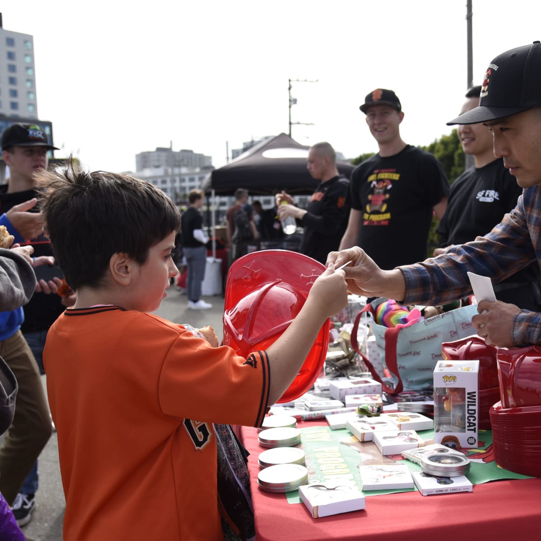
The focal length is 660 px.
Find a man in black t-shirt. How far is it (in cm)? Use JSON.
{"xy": [487, 209], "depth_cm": 213.3}
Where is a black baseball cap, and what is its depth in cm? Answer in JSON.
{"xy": [531, 82], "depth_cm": 107.6}
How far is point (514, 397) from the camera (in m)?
1.06
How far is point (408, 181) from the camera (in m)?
2.69
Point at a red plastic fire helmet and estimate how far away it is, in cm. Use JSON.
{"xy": [272, 308], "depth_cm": 114.1}
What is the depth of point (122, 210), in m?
1.00
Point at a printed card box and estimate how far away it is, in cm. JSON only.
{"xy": [456, 404], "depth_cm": 122.2}
